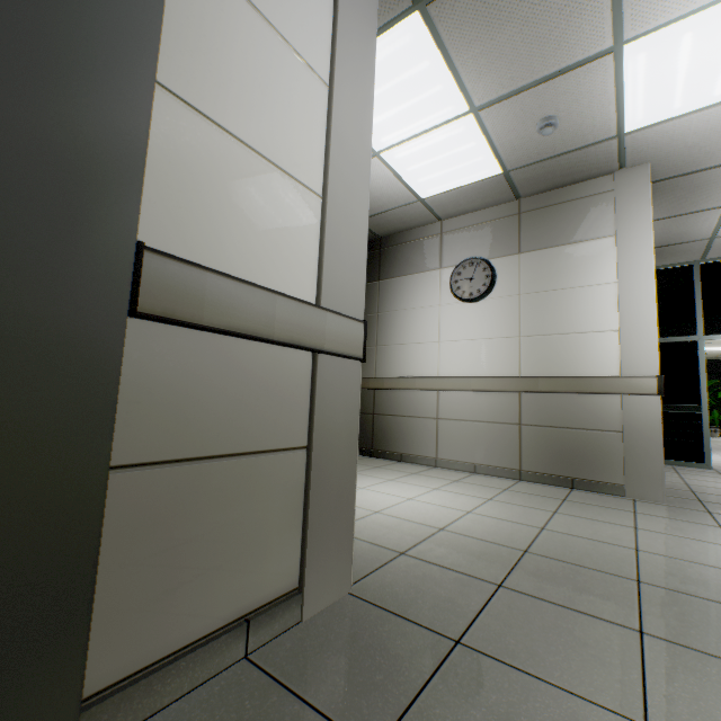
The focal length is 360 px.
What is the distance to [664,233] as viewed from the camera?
5012 mm

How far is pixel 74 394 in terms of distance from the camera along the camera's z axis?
736mm

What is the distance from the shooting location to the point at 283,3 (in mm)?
1337

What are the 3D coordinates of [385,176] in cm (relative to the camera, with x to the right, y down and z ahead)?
(28, -205, 402)

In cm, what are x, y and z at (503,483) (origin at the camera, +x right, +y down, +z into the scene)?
(149, 129, 377)

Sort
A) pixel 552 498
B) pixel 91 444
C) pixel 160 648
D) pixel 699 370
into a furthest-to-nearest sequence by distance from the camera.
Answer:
pixel 699 370 → pixel 552 498 → pixel 160 648 → pixel 91 444

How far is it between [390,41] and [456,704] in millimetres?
3506

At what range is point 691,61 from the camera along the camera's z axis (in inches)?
101

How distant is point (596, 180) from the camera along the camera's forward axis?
3885mm

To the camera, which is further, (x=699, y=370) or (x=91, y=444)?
(x=699, y=370)

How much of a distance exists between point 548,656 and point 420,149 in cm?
388

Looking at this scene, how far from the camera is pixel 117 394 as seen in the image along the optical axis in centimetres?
80

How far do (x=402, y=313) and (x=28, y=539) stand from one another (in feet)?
15.5

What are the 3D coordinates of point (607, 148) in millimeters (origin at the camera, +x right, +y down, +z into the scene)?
(2357, -2024, 3436)

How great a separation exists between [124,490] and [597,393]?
4.03 meters

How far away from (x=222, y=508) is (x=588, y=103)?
3890 millimetres

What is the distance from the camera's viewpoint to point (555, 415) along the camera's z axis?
3854 millimetres

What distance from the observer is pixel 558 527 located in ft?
8.02

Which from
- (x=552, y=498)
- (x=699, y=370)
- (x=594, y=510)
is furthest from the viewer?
(x=699, y=370)

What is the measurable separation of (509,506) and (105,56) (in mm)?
3329

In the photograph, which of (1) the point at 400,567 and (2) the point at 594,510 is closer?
(1) the point at 400,567

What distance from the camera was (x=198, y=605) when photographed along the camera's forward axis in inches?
39.8

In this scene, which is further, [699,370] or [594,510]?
[699,370]
